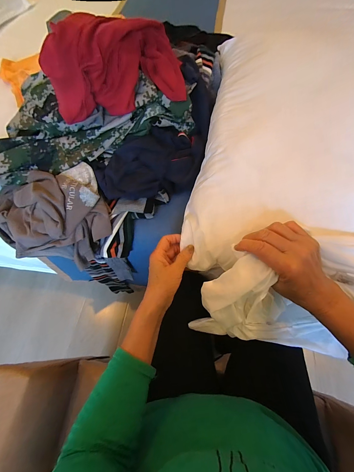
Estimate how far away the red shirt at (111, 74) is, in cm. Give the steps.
Endpoints: (39, 66), (180, 66)
Physical span ≈ 28.8 cm
Span in pixels = 180 − 39 = 141 px
Focal length ≈ 220 px
Distance from the camera = focal length × physical span ÷ span in pixels = 220 × 28.8 ÷ 141 = 44.9 cm
